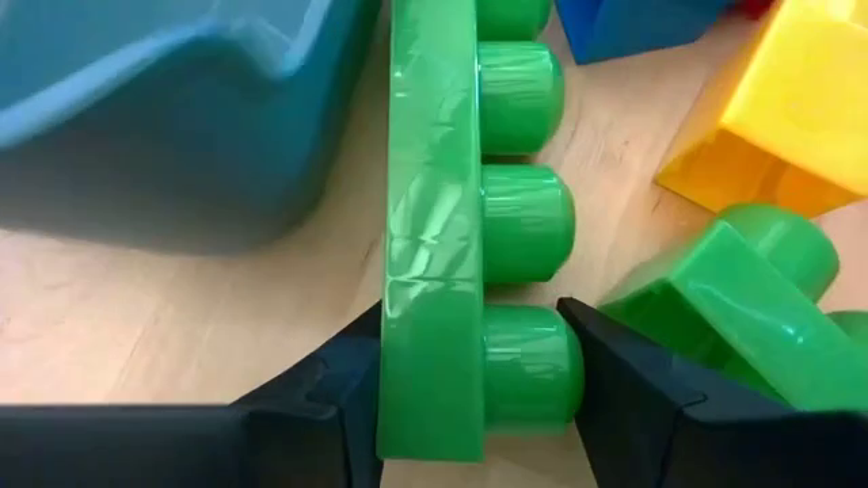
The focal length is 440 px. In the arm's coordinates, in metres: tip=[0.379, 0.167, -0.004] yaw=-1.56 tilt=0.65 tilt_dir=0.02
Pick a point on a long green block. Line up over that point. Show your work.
Long green block: at (434, 232)
Going straight down, the gripper lands at: (478, 325)
Gap right in the picture ≈ -0.010 m
Gap up in the picture ≈ 0.012 m
Picture right, in the arm's axes = (cos(yaw), sin(yaw)) = (cos(-1.56), sin(-1.56)) = (0.011, -1.000)
Picture up, in the arm's axes = (-sin(yaw), cos(yaw)) = (1.000, 0.011)
Move = gap right × picture right + gap up × picture up = -0.010 × (0.011, -1.000) + 0.012 × (1.000, 0.011) = (0.012, 0.010) m
Target = tip + move = (0.379, 0.167) + (0.012, 0.010) = (0.391, 0.177) m
Distance to move = √(0.012² + 0.010²) = 0.016 m
Lined up already (within 0.02 m)? 0.016 < 0.02, so yes
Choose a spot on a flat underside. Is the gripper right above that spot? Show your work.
Flat underside: at (393, 387)
Going straight down, the gripper lands at: (478, 325)
Gap right in the picture ≈ -0.017 m
Gap up in the picture ≈ -0.015 m
Picture right, in the arm's axes = (cos(yaw), sin(yaw)) = (cos(-1.56), sin(-1.56)) = (0.011, -1.000)
Picture up, in the arm's axes = (-sin(yaw), cos(yaw)) = (1.000, 0.011)
Move = gap right × picture right + gap up × picture up = -0.017 × (0.011, -1.000) + (-0.015) × (1.000, 0.011) = (-0.015, 0.017) m
Target = tip + move = (0.379, 0.167) + (-0.015, 0.017) = (0.364, 0.184) m
Distance to move = √((-0.015)² + 0.017²) = 0.023 m
Lined up (within 0.02 m)? 0.023 ≥ 0.02, so no
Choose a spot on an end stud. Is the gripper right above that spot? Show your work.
End stud: at (544, 359)
Going straight down, the gripper lands at: (478, 325)
Gap right in the picture ≈ 0.010 m
Gap up in the picture ≈ -0.010 m
Picture right, in the arm's axes = (cos(yaw), sin(yaw)) = (cos(-1.56), sin(-1.56)) = (0.011, -1.000)
Picture up, in the arm's axes = (-sin(yaw), cos(yaw)) = (1.000, 0.011)
Move = gap right × picture right + gap up × picture up = 0.010 × (0.011, -1.000) + (-0.010) × (1.000, 0.011) = (-0.010, -0.010) m
Target = tip + move = (0.379, 0.167) + (-0.010, -0.010) = (0.369, 0.157) m
Distance to move = √((-0.010)² + (-0.010)²) = 0.014 m
Lined up (within 0.02 m)? 0.014 < 0.02, so yes
